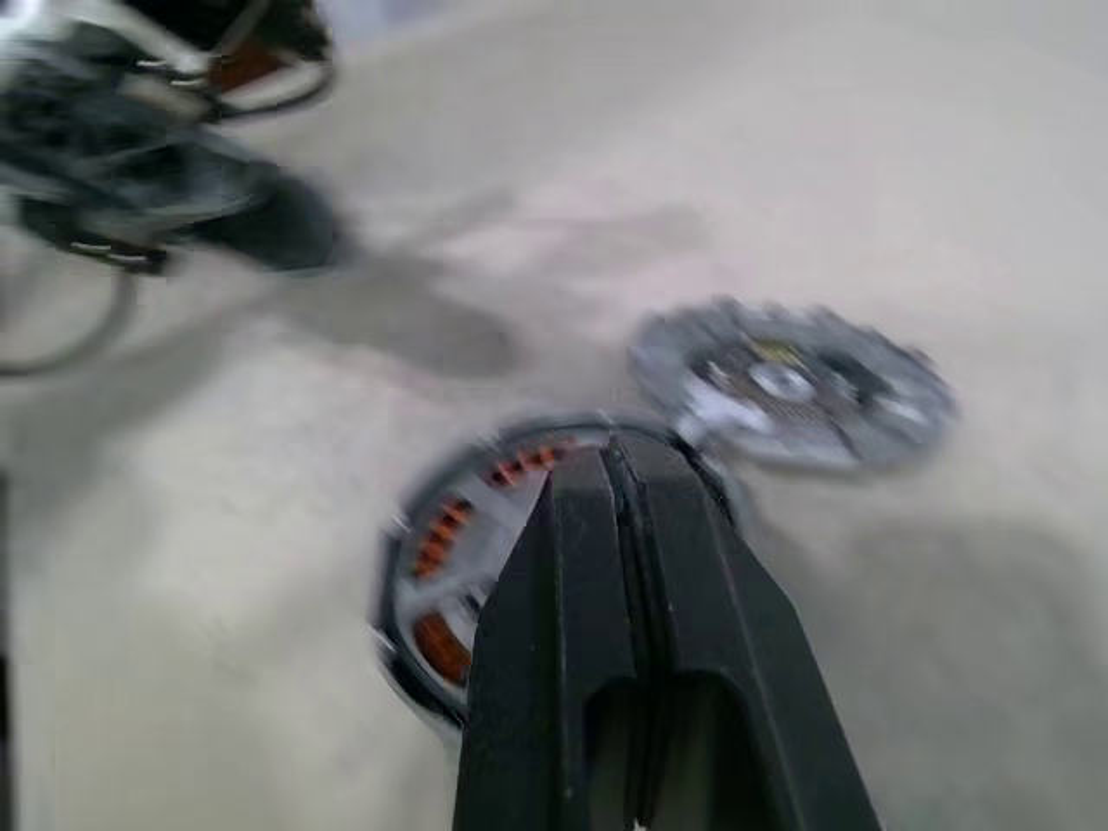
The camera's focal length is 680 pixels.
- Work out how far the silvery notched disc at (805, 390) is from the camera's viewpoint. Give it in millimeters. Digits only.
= 165
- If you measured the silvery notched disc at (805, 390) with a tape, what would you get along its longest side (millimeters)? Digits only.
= 78
